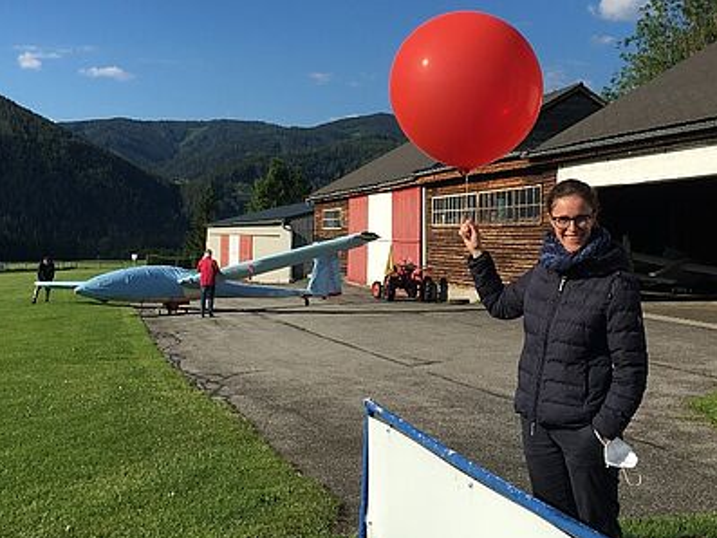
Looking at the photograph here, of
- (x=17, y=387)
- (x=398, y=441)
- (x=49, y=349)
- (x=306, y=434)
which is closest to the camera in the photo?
(x=398, y=441)

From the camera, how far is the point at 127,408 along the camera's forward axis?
29.1 feet

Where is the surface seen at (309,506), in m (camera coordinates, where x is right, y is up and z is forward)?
(-0.30, -1.51, 5.48)

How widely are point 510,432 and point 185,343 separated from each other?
8.56 meters

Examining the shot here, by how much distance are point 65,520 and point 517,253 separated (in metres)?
17.4

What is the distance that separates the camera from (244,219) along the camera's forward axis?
49008mm

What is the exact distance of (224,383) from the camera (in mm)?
10522

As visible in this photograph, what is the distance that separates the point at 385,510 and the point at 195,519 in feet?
4.75

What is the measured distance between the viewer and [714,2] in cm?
4966

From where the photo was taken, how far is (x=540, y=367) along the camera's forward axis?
11.6 feet

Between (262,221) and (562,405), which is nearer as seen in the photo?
(562,405)

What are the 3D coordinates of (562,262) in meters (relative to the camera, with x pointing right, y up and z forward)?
(0.86, 0.03, 3.43)

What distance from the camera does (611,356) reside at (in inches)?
132

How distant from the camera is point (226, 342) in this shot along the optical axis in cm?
1504

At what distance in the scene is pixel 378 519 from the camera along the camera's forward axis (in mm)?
4578

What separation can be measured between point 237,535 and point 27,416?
14.5ft

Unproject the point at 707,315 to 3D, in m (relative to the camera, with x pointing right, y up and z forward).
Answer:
(7.64, -1.03, 17.65)

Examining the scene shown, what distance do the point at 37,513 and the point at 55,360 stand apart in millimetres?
7469

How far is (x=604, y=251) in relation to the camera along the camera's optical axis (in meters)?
3.36

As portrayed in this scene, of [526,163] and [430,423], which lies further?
[526,163]

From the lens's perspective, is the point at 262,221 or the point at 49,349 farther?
the point at 262,221

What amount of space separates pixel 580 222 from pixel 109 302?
2217cm

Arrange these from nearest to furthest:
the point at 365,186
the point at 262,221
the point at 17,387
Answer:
the point at 17,387
the point at 365,186
the point at 262,221
